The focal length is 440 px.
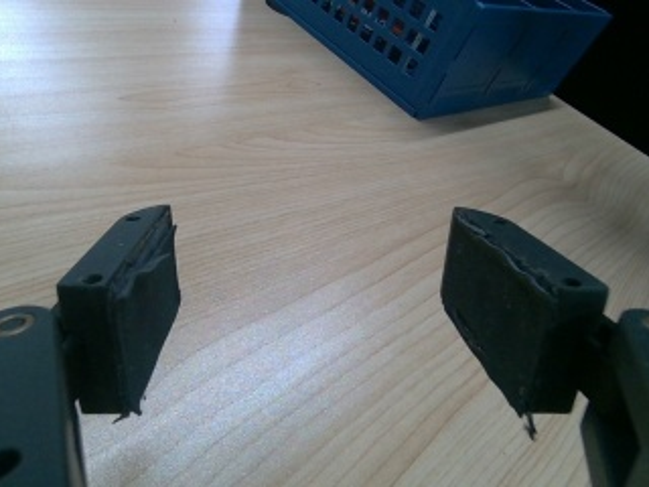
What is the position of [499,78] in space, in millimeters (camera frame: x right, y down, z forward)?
(151, -143, 395)

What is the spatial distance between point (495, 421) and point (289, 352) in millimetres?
89

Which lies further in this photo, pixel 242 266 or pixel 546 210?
pixel 546 210

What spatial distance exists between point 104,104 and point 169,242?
7.12 inches

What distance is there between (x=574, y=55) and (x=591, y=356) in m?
0.50

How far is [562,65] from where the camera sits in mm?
469

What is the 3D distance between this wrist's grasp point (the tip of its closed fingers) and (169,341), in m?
0.08

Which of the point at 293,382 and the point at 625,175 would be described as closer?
the point at 293,382

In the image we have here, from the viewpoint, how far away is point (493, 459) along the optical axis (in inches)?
6.79

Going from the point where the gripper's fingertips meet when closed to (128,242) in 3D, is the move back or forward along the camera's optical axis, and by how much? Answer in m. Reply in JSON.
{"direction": "back", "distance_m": 0.026}

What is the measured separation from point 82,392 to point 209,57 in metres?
0.29

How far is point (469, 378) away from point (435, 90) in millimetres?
228

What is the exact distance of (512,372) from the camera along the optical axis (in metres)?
0.08

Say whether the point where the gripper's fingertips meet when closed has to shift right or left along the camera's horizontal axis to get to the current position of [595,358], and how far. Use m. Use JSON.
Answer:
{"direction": "right", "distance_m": 0.047}

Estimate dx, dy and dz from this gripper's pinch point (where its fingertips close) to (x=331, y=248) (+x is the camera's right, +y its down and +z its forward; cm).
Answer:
(0.8, 0.7, 11.3)

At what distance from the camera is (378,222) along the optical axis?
24.9 cm

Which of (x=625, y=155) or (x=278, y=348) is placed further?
(x=625, y=155)

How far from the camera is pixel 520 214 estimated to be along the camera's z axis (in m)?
0.31

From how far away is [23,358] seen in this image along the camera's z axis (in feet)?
0.20

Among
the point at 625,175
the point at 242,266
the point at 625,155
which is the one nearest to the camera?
the point at 242,266

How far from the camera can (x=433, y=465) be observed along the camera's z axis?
0.531 ft

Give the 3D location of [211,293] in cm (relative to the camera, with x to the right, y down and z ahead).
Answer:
(-4.6, 2.0, 17.8)

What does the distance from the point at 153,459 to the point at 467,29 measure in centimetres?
31.8

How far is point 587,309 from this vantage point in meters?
0.07

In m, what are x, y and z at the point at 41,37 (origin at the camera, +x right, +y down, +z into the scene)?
(-0.176, -0.128, 0.257)

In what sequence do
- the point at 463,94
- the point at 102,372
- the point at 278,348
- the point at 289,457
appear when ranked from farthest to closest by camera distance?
the point at 463,94, the point at 278,348, the point at 289,457, the point at 102,372

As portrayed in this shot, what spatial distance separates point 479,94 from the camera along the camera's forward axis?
0.40m
